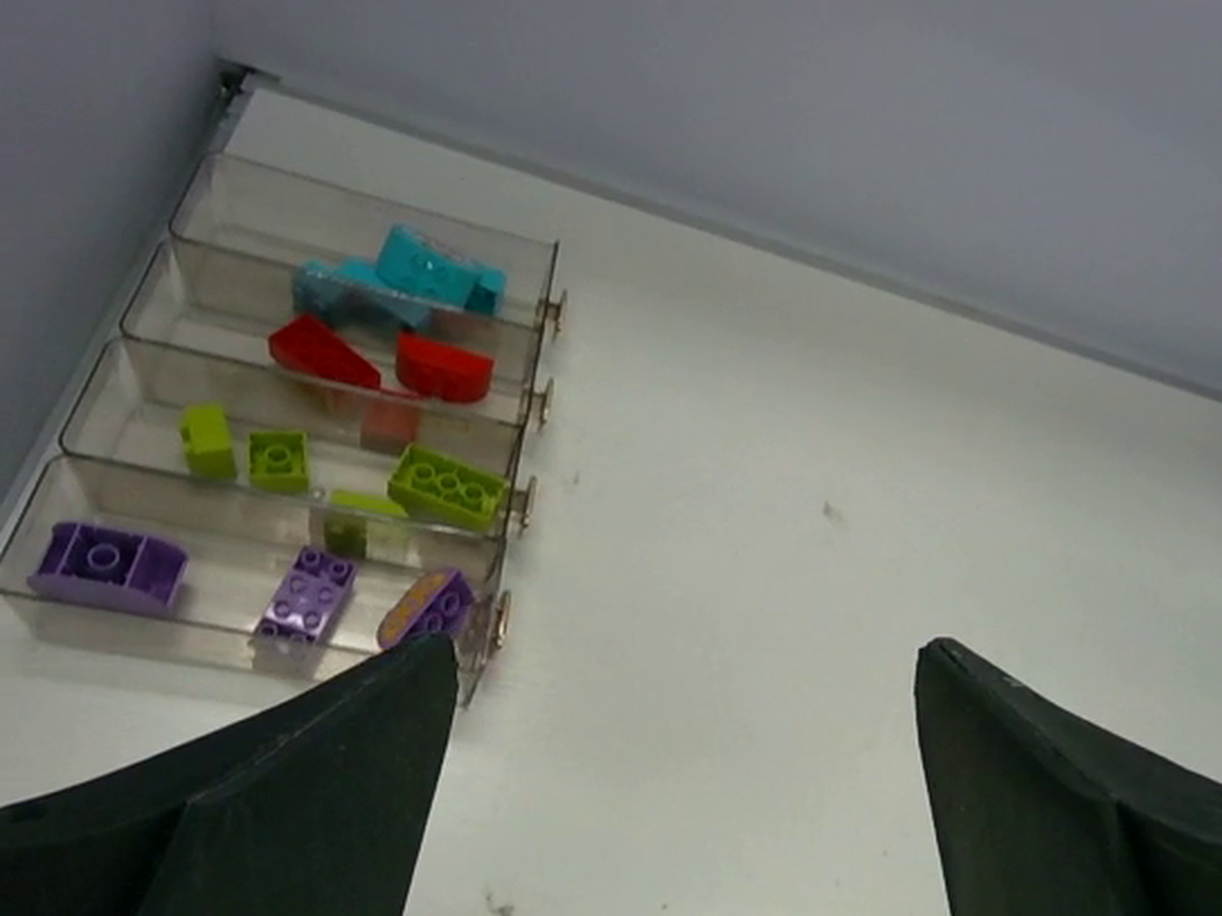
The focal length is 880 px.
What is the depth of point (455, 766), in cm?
48.2
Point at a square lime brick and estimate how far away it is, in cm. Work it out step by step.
Location: (277, 451)
Edges: (250, 461), (307, 461)
Apparent size = 307 - 250 = 57 px
Physical size ≈ 3.2 cm
Depth = focal length · physical size / apparent size = 880 · 3.2 / 57 = 49.4 cm
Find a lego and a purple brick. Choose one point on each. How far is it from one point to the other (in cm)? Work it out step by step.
Lego: pixel (97, 568), depth ≈ 43.0 cm
Purple brick: pixel (302, 613), depth ≈ 47.3 cm
Offset in the image plane ≈ 8.6 cm
Depth offset = 47.3 - 43.0 = 4.3 cm
Total distance = √(offset in the image plane² + depth offset²) = √(8.6² + 4.3²) = 9.6 cm
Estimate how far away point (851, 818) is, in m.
0.55
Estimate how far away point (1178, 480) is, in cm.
81.1
